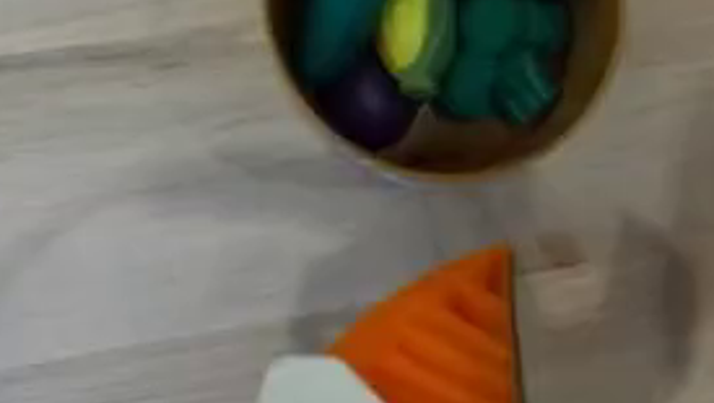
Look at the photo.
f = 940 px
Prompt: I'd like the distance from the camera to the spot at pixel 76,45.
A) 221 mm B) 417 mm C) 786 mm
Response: B

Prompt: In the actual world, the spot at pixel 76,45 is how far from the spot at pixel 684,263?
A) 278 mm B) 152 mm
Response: A

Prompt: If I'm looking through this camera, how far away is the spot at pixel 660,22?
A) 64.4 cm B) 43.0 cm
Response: B

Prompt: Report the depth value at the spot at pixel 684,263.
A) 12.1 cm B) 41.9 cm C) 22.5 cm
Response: B

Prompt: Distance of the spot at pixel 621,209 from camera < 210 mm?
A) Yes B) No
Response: B

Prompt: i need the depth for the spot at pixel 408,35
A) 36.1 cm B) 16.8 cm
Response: A

